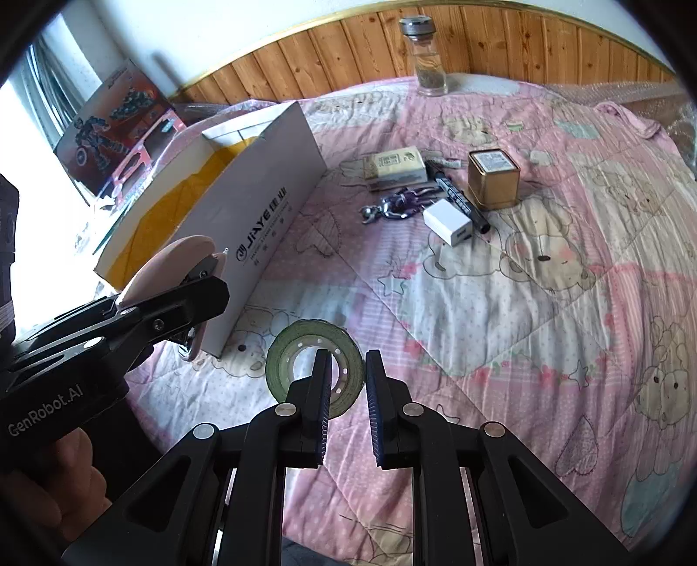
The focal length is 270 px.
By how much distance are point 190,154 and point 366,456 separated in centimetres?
50.5

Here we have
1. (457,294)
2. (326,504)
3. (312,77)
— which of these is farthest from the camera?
(312,77)

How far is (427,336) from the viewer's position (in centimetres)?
21.0

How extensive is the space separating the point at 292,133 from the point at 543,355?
0.360m

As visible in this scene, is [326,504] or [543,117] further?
[543,117]

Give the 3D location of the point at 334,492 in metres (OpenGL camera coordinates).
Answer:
(-0.008, -0.158, -0.164)

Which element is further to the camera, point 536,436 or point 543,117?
point 543,117

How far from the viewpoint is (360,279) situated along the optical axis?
0.850 feet

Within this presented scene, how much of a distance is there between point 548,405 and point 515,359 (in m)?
0.049

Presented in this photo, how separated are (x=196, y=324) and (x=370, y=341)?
0.492 ft

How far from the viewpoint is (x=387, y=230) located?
28.1 centimetres

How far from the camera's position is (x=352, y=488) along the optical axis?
0.532ft

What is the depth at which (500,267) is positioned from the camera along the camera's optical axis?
0.217 meters

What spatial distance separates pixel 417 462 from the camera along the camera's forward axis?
0.066m

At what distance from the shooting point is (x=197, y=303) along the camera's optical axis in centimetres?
10.5

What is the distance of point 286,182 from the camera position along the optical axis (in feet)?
1.007

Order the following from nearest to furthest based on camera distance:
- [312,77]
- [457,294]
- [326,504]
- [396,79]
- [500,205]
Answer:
[326,504] → [457,294] → [500,205] → [396,79] → [312,77]

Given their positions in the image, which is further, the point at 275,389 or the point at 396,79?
the point at 396,79

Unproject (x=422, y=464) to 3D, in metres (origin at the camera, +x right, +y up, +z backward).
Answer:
(0.020, -0.046, -0.057)

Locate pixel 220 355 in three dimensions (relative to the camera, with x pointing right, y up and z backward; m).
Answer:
(-0.135, -0.073, -0.264)

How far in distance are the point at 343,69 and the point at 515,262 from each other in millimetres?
640

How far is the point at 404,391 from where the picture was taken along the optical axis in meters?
0.093
